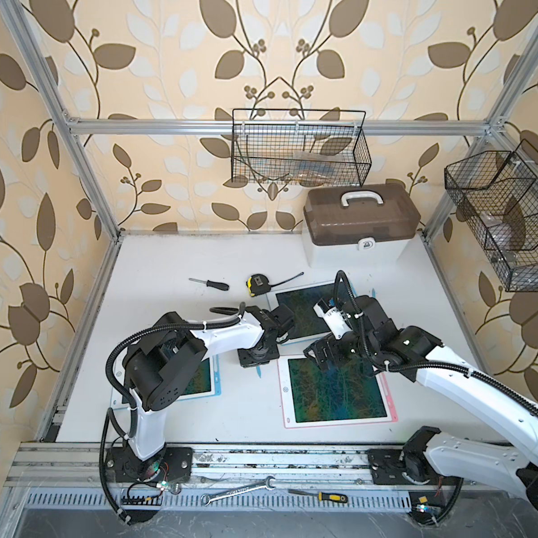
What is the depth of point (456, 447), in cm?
59.5
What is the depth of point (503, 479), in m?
0.500
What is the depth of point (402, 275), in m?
1.115
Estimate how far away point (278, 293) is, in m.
1.065
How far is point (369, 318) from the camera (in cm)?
59.6
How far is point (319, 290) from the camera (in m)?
1.065
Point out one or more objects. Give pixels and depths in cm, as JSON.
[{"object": "pink writing tablet", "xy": [346, 392], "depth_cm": 86.5}, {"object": "brown lid storage box", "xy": [344, 230], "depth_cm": 109.2}, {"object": "silver wrench", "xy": [206, 498], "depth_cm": 72.1}, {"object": "black yellow tape measure", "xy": [258, 284], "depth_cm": 104.8}, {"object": "yellow black screwdriver", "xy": [331, 496], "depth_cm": 71.5}, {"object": "black handled screwdriver", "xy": [223, 287], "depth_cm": 106.1}]
